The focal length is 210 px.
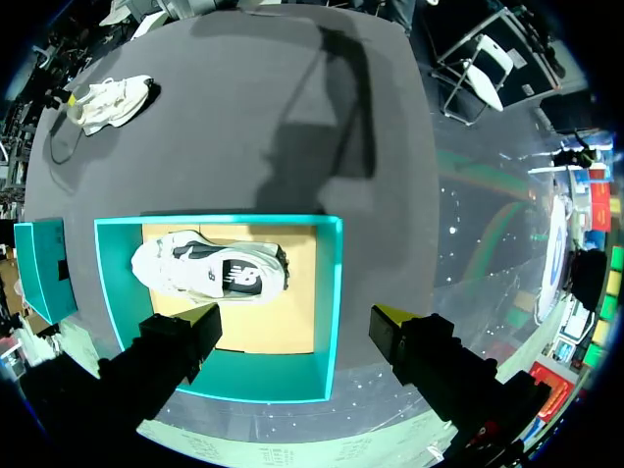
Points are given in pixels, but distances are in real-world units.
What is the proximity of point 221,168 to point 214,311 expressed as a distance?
12.33 inches

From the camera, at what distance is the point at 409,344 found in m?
0.07

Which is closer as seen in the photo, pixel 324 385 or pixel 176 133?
pixel 324 385

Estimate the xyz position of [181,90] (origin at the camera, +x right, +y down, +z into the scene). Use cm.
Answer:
(-28.4, -31.5, 30.6)

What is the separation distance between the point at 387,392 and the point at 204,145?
200.6 centimetres

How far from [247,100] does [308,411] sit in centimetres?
193.8

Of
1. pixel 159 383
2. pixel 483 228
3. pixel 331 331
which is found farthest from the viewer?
pixel 483 228

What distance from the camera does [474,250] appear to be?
4.350 ft

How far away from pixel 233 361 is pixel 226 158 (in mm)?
397

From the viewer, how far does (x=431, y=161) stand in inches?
15.71

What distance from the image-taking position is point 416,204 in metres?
0.40

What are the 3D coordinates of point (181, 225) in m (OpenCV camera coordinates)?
(-0.243, -0.016, 0.332)

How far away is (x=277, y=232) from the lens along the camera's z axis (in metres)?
0.36

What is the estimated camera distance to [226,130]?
33.4 cm

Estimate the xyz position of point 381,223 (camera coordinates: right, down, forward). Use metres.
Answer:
(0.136, -0.021, 0.392)

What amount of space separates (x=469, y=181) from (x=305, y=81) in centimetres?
157.0

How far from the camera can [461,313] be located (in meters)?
1.37

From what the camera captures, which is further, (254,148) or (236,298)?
(254,148)

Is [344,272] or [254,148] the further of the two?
[344,272]

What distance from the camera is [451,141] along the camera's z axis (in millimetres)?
1214

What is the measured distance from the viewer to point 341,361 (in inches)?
16.26

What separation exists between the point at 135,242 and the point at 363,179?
1.531 ft

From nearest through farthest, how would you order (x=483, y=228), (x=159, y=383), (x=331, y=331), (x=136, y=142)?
(x=159, y=383) < (x=331, y=331) < (x=136, y=142) < (x=483, y=228)
